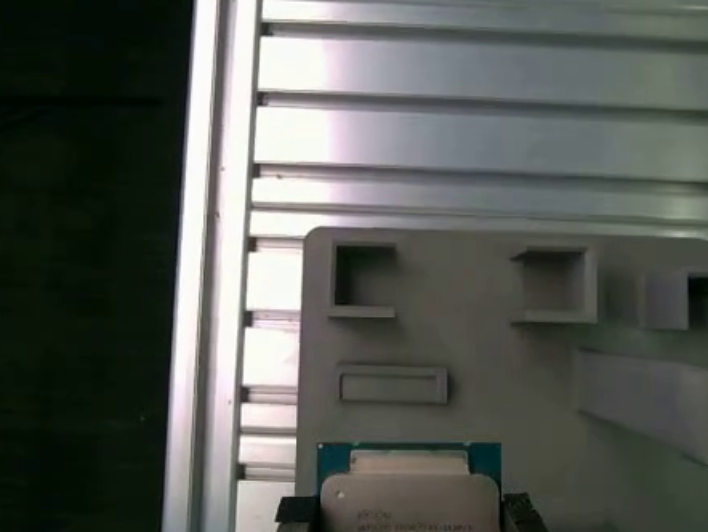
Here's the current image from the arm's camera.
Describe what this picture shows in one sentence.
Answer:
A gripper holds a computer processor chip over a grey fixture with raised holders, which sits on a grooved silver metal surface beside a dark area.
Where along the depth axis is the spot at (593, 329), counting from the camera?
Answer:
32.9 centimeters
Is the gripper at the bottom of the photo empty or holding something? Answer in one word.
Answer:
Holding
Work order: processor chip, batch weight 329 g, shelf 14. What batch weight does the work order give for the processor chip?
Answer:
The batch weight given is 329 g.
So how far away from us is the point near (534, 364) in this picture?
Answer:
32.8 centimeters
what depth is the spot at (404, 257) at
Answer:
33.5 centimeters
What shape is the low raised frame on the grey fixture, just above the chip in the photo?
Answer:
It is a rectangle.
